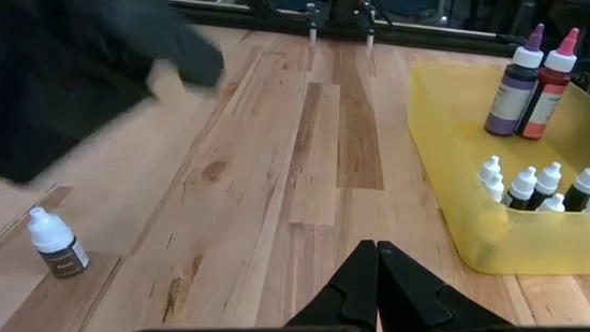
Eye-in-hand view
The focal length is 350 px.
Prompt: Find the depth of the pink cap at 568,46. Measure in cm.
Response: 36.5cm

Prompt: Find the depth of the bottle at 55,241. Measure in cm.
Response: 19.5cm

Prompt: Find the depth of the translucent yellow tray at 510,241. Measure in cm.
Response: 22.6cm

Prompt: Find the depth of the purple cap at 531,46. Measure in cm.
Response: 35.9cm

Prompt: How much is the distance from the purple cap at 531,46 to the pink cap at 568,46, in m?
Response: 0.043m

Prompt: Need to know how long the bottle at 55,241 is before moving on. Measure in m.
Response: 0.046m

